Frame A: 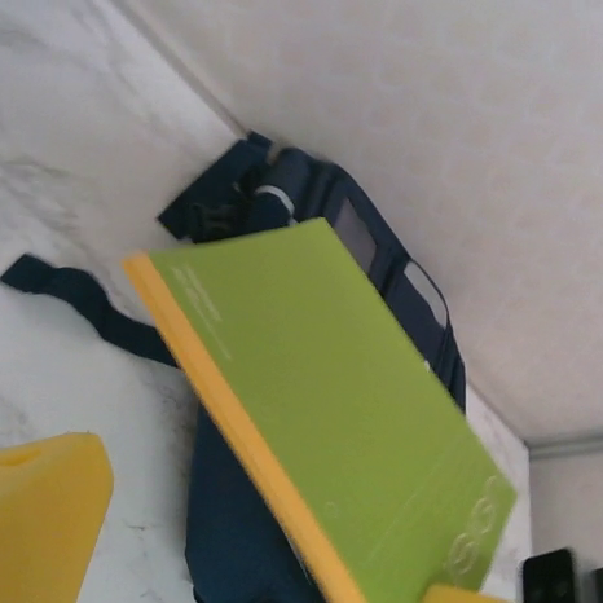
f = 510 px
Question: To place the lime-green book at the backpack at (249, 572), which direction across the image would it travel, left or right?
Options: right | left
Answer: left

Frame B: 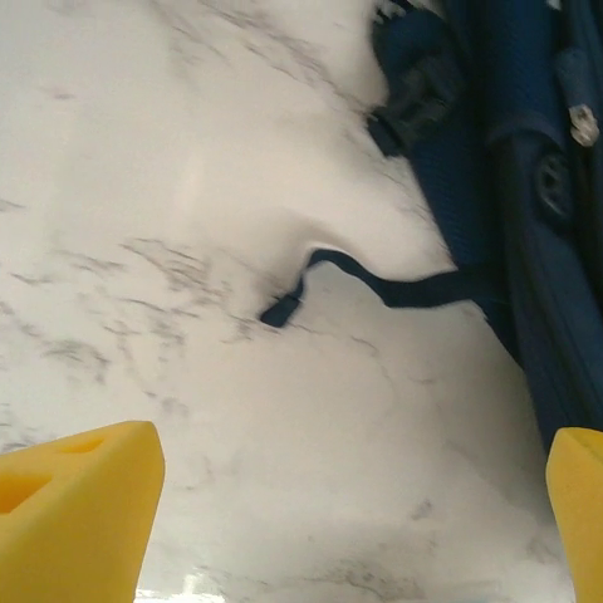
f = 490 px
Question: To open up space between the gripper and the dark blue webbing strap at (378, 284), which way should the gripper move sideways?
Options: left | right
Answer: left

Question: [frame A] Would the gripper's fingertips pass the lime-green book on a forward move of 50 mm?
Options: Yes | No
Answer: No

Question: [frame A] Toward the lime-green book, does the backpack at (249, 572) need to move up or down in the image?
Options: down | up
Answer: up

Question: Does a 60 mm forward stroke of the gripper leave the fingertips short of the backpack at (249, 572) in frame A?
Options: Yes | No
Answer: Yes

